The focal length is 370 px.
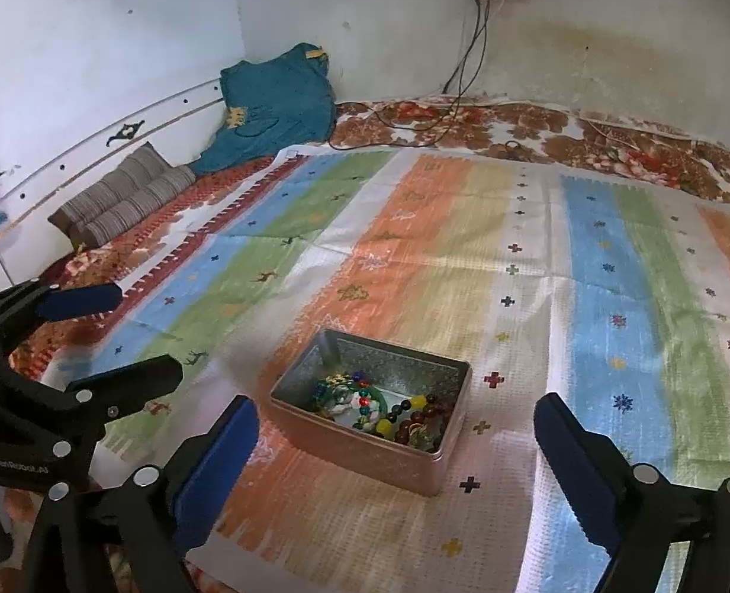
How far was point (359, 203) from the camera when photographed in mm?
643

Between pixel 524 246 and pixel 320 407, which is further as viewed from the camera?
pixel 524 246

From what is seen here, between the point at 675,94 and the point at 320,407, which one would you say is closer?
the point at 320,407

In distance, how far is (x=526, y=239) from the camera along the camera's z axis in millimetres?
497

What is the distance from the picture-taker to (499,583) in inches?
6.93

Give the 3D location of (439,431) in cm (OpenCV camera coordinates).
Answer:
(6.2, 11.6, 29.3)

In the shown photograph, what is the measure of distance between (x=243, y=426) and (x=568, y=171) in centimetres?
82.2

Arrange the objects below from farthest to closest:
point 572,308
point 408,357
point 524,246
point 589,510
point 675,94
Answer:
point 675,94 > point 524,246 > point 572,308 > point 408,357 > point 589,510

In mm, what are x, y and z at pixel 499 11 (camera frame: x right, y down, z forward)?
(356, -820, 748)

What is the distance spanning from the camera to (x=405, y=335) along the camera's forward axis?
39.9cm

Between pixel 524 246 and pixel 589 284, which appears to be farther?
pixel 524 246

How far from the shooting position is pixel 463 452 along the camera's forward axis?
279 mm

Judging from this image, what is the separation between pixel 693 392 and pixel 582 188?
0.492m

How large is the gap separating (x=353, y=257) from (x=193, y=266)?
28.1 cm

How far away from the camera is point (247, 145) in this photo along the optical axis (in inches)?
37.17

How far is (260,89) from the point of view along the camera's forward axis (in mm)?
1071

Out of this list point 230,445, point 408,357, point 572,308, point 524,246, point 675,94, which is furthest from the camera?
point 675,94

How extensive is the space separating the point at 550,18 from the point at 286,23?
0.910 metres

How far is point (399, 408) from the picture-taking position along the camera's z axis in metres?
0.314

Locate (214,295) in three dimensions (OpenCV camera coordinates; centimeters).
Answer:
(-21.9, -0.2, 49.6)

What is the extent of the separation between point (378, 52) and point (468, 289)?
0.974 metres

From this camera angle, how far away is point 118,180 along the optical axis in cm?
78.8

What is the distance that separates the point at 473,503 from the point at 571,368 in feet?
0.578
